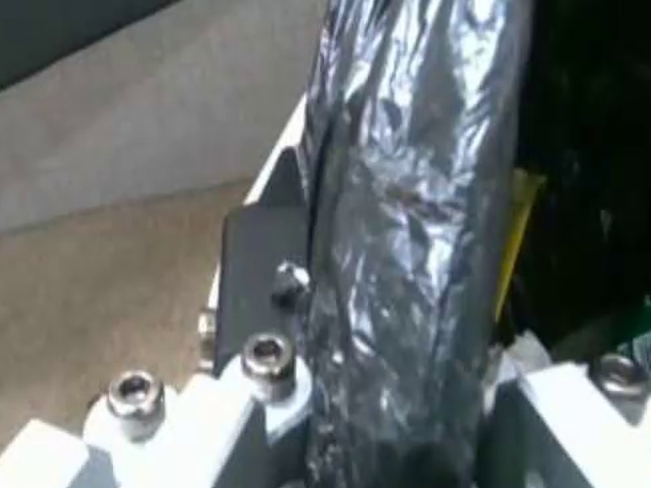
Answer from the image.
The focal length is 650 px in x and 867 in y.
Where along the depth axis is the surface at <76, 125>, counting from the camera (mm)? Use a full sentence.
Seen from the camera, the surface at <76, 125> lies at a depth of 432 millimetres.
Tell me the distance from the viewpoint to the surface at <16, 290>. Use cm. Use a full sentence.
The surface at <16, 290> sits 47.3 centimetres from the camera.
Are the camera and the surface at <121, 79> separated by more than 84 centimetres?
nope
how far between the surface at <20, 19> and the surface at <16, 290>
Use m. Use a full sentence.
Measured in 3D, the distance from the surface at <20, 19> to the surface at <16, 290> is 0.223 metres.
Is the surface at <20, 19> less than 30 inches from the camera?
yep
